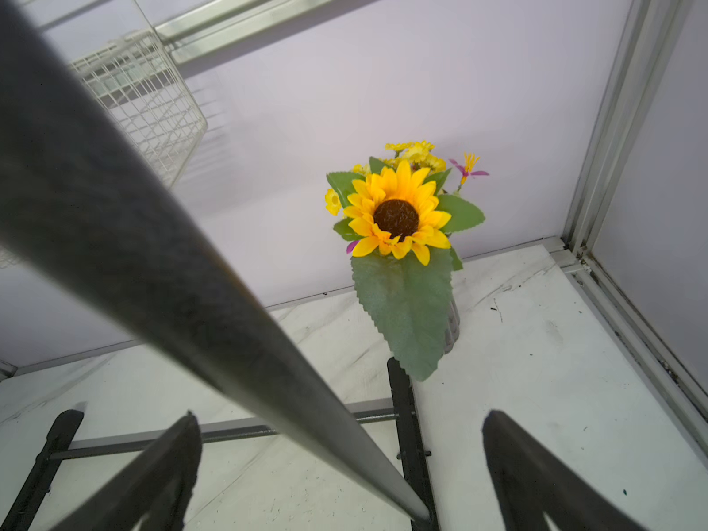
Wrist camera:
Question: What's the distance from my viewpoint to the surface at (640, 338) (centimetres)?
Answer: Around 42.2 centimeters.

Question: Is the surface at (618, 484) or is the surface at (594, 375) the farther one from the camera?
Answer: The surface at (594, 375).

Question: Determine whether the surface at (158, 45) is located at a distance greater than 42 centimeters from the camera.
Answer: Nope.

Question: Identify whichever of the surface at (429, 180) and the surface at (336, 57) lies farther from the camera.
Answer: The surface at (336, 57).

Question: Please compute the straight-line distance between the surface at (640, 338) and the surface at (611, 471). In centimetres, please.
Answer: Around 19.8 centimeters.

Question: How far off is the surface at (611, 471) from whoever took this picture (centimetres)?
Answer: Around 31.1 centimeters.

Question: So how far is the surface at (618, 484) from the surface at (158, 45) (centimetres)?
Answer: Around 57.1 centimeters.

